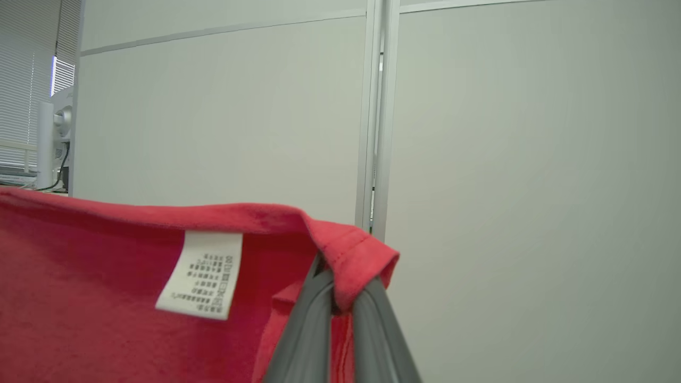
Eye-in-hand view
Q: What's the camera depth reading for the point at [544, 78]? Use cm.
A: 53.1 centimeters
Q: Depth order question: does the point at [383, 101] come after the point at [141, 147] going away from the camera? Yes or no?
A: no
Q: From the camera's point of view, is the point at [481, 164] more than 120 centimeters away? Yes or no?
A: no
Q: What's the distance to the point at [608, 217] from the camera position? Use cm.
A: 50.2 centimeters
